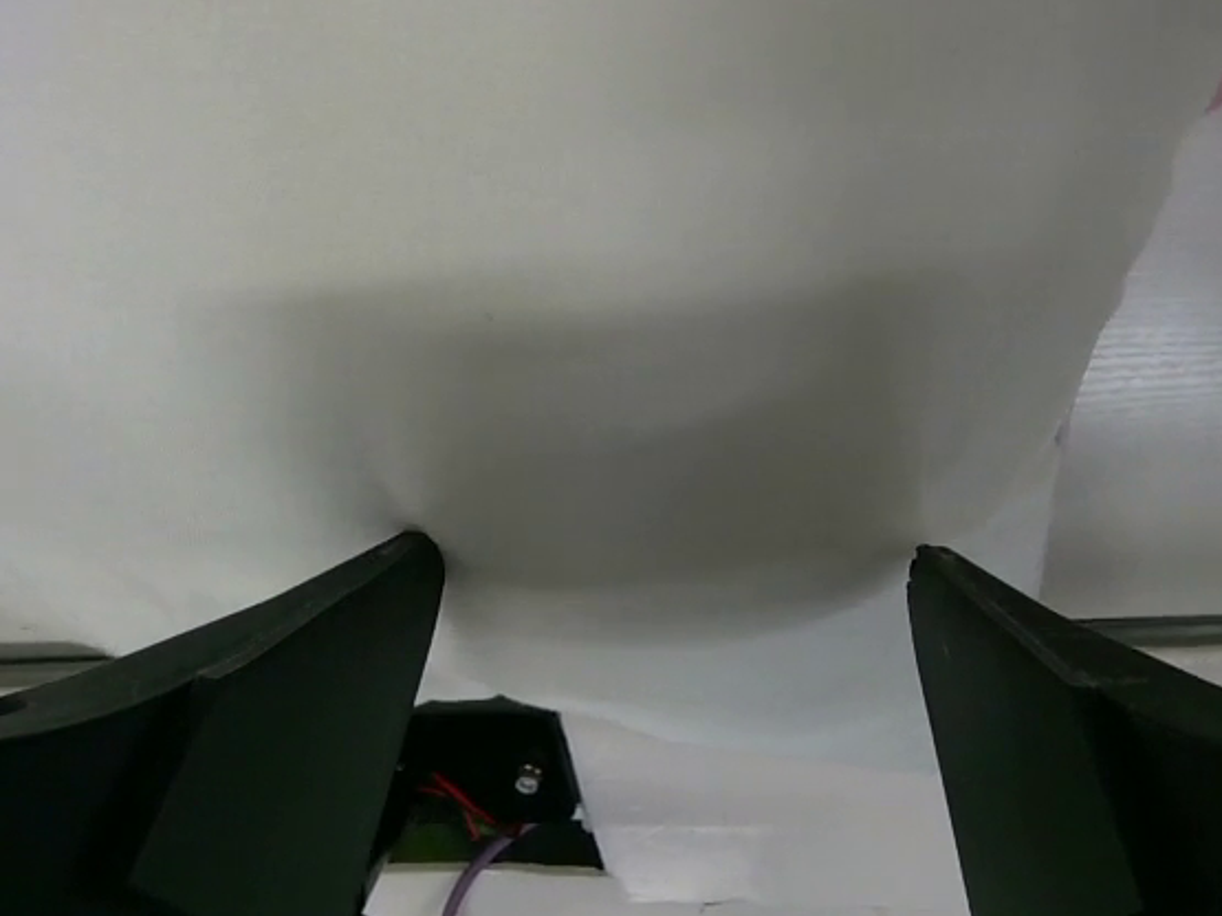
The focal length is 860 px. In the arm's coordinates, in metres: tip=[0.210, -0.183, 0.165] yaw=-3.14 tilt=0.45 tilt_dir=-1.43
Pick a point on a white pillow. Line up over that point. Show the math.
White pillow: at (663, 256)
Spot straight below the gripper: (677, 543)
Gap right in the picture: about -0.001 m
Gap up in the picture: about 0.052 m
Picture right, in the arm's axes = (cos(yaw), sin(yaw)) = (cos(-3.14), sin(-3.14)) = (-1.000, -0.002)
Picture up, in the arm's axes = (-sin(yaw), cos(yaw)) = (0.002, -1.000)
Move = gap right * picture right + gap up * picture up = -0.001 * (-1.000, -0.002) + 0.052 * (0.002, -1.000) = (0.001, -0.052) m
Goal = tip + move = (0.210, -0.183) + (0.001, -0.052) = (0.211, -0.235) m
Distance to move = sqrt(0.001^2 + (-0.052)^2) = 0.052 m
Lined up to begin with (within 0.02 m)? 0.052 >= 0.02, so no
